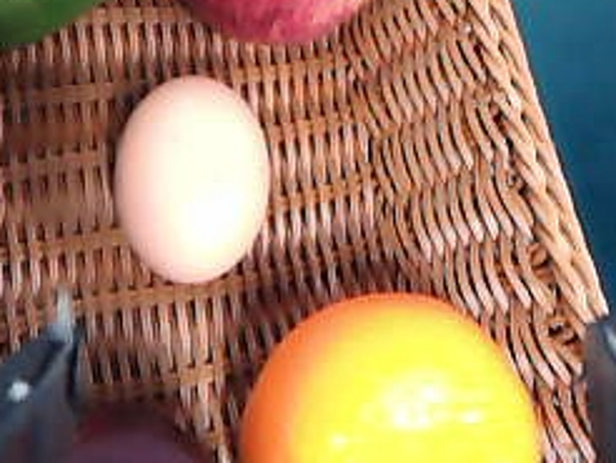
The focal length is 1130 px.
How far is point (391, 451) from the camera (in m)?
0.278
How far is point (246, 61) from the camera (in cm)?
37.2
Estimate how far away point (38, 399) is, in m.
0.107
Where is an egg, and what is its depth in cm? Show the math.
Pixel: (194, 146)
Opposite edges: (192, 76), (192, 281)
Span in the image = 281 − 76 = 205 px
True span ≈ 5.9 cm
Distance = focal length × true span ÷ span in the image = 1130 × 5.9 ÷ 205 = 32.5 cm
